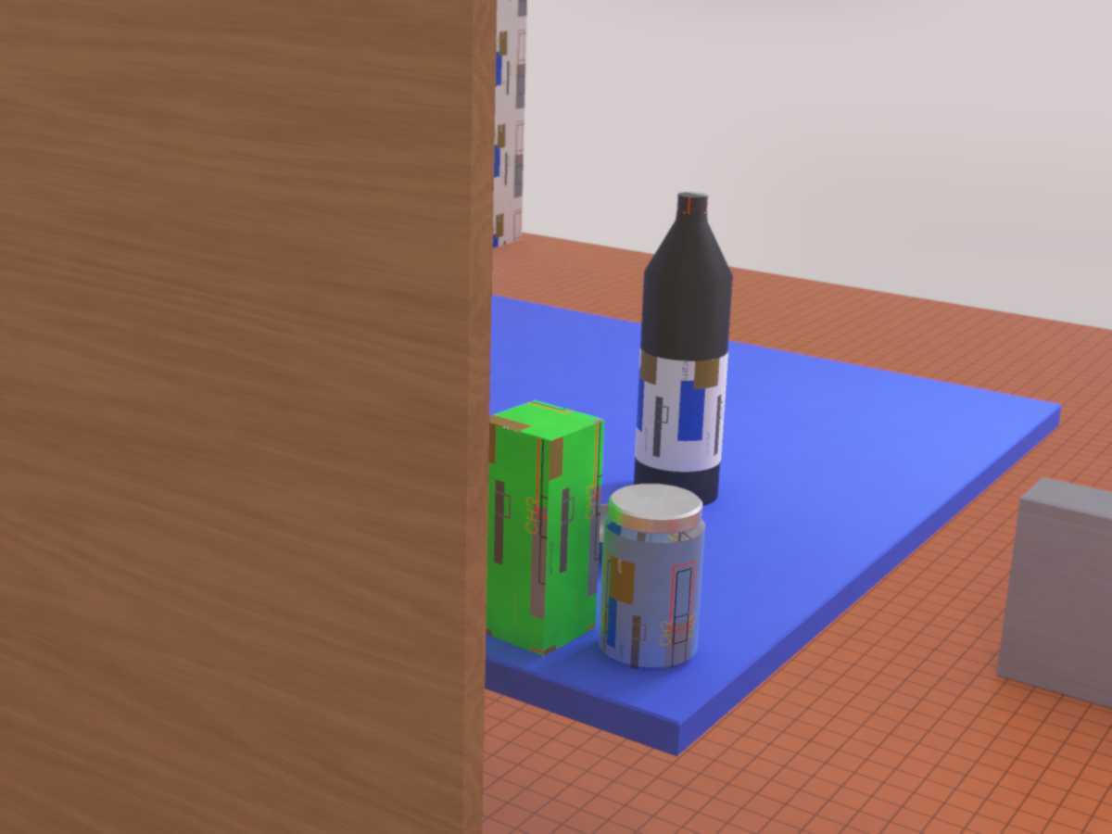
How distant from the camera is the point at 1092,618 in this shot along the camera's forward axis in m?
2.893

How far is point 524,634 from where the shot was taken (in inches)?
49.54

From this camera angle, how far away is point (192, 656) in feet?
3.286

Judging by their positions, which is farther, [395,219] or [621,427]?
[621,427]

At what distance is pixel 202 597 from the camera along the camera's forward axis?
98.1cm

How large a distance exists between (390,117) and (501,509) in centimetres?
49.7

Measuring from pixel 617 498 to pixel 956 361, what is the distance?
162.68 inches

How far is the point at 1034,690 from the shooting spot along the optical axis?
117.30 inches

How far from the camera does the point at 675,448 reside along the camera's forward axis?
1.548 meters

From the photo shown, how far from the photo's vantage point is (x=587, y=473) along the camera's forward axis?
48.94 inches

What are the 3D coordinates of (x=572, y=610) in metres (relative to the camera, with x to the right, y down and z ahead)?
(0.013, 0.158, 1.270)

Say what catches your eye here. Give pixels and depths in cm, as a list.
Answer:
- box (543, 525): 121.8 cm
- jar (651, 576): 120.3 cm

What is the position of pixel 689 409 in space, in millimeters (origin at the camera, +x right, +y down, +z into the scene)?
(132, -8, 1535)

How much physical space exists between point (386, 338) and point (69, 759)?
465mm

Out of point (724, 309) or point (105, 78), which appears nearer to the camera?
point (105, 78)

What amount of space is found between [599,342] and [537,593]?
946 millimetres

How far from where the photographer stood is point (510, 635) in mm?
1269

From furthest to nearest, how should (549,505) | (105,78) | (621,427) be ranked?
(621,427), (549,505), (105,78)
